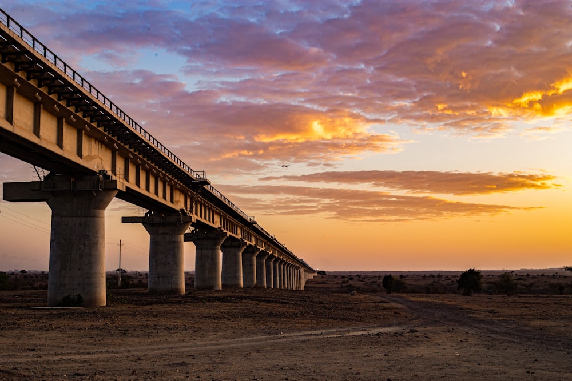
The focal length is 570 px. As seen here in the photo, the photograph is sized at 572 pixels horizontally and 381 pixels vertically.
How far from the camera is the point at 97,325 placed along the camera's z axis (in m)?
23.4

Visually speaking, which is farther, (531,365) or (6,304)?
(6,304)

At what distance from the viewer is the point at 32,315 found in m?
27.0

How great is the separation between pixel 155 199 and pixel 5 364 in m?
29.0

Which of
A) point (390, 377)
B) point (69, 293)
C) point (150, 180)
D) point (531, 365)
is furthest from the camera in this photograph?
point (150, 180)

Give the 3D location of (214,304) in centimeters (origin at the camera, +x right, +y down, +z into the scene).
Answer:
(-476, 765, 3831)

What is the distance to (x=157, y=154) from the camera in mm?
39469

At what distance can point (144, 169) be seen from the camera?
132ft

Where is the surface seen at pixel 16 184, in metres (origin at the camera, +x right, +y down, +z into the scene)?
(-15.64, -0.33, 33.28)

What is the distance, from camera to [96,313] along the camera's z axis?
2802 cm

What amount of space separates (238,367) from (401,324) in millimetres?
16635

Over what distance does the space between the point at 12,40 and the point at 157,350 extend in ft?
39.7

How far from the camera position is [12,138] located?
2297cm

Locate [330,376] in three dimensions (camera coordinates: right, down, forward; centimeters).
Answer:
(99, 417, 1285)

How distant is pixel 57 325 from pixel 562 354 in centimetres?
1835

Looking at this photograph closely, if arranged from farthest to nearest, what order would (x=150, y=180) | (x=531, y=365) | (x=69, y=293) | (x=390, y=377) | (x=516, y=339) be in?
(x=150, y=180) → (x=69, y=293) → (x=516, y=339) → (x=531, y=365) → (x=390, y=377)

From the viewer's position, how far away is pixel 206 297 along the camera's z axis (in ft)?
152

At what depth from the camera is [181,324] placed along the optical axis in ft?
82.6

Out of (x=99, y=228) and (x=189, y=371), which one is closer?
(x=189, y=371)

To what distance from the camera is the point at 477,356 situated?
16.6m

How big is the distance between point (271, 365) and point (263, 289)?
211 feet

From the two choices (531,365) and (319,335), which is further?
(319,335)

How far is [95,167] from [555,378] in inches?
1008
